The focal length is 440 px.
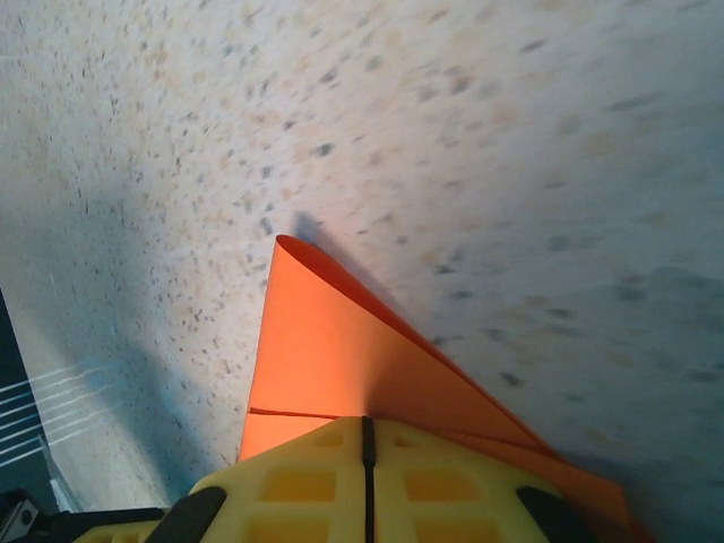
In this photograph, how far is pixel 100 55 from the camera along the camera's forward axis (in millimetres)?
151

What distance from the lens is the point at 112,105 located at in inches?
6.05

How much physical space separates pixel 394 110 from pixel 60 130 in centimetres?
20.3

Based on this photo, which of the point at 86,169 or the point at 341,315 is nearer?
the point at 341,315

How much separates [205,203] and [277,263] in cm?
3.7

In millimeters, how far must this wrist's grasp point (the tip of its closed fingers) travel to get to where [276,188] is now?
58

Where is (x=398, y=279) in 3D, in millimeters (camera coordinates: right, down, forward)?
(6, 1, 80)

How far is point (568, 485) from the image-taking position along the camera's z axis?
65mm

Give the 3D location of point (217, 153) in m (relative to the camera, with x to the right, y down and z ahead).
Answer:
(-0.037, -0.031, 0.112)

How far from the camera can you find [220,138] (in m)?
0.110

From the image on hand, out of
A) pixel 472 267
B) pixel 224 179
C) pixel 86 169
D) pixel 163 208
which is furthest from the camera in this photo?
pixel 86 169

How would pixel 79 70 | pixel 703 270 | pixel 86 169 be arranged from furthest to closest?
pixel 86 169, pixel 79 70, pixel 703 270

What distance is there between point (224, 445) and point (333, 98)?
128 mm

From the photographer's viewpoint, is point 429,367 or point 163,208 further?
point 163,208

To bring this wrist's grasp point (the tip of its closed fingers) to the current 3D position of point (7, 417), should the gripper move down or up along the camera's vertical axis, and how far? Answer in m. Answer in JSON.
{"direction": "down", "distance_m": 0.162}

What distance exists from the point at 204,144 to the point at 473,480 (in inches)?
3.98

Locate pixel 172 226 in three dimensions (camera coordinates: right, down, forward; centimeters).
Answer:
(-6.2, -1.6, 14.3)

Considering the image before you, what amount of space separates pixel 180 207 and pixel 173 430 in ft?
0.361

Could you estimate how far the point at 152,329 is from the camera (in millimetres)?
182

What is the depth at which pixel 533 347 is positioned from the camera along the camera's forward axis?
6.4cm

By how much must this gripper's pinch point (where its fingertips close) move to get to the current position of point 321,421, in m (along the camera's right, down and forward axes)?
(-0.011, 0.000, 0.011)

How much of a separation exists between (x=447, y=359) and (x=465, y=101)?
0.041 meters

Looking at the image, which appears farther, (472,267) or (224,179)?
(224,179)

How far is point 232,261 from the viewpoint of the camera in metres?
0.120

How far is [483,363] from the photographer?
0.234 ft

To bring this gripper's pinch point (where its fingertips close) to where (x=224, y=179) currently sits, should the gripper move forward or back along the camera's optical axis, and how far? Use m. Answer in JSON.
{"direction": "forward", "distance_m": 0.020}

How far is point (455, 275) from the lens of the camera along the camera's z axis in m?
0.071
